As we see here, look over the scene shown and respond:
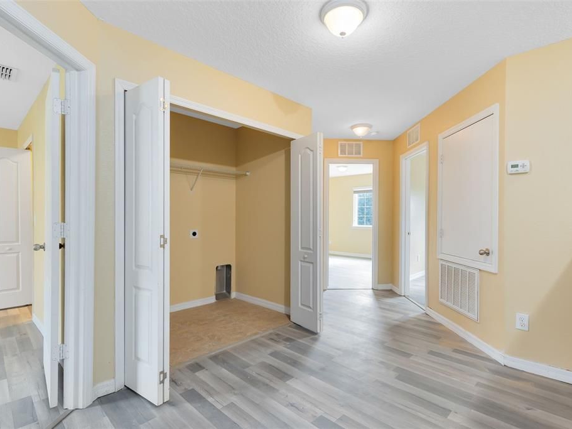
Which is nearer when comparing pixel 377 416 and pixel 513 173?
pixel 377 416

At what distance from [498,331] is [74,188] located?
139 inches

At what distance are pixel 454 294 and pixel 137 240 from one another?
127 inches

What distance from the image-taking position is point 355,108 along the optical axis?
3.71m

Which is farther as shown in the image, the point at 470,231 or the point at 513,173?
the point at 470,231

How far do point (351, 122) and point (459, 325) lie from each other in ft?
9.75

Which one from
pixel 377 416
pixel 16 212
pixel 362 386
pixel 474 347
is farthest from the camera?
pixel 16 212

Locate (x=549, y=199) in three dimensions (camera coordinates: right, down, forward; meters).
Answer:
(2.12, -0.12, 2.26)

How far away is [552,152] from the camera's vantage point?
2.25 metres

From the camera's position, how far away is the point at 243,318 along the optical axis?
145 inches

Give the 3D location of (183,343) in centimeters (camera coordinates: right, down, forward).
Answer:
(-102, 129, 298)

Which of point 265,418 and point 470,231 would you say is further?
point 470,231

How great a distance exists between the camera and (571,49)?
7.09ft

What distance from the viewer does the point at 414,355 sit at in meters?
2.66

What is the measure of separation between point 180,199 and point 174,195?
10cm

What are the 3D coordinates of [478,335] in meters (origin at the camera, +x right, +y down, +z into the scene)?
(1.90, 1.19, 2.79)

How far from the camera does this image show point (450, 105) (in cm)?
333

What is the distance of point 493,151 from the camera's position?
8.52ft

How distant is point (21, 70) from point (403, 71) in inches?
136

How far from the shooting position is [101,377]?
2086mm

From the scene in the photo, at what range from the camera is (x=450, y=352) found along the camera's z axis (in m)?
2.71

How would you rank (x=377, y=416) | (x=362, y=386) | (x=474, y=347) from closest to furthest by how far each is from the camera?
(x=377, y=416) → (x=362, y=386) → (x=474, y=347)

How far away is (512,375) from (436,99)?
286cm
